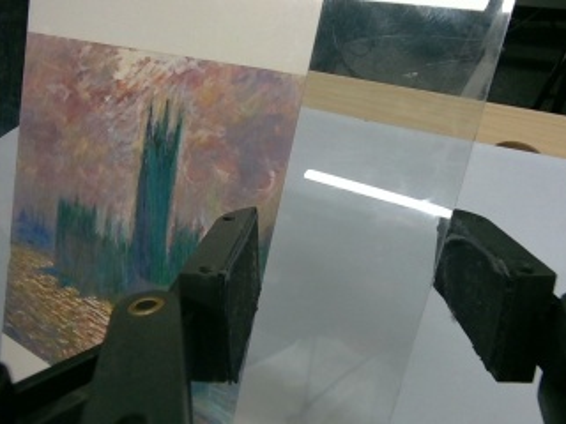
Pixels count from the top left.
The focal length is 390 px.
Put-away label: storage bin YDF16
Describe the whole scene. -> Two black gripper jaws are spread apart over a clear, shiny sheet that reflects a bright strip of light. On the left is a painted picture of a blue-green tower under a pinkish sky, with a pale border. Behind them are a white surface, a strip of light wood and a dark background.
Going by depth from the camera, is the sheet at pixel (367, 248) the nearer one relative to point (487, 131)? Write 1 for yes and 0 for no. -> 1
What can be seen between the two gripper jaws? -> A clear, shiny sheet
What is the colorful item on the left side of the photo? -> It is a picture of a painting showing a tall blue-green tower against a pink and purple sky.
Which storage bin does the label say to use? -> Bin YDF16
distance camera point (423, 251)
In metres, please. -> Approximately 0.086 m
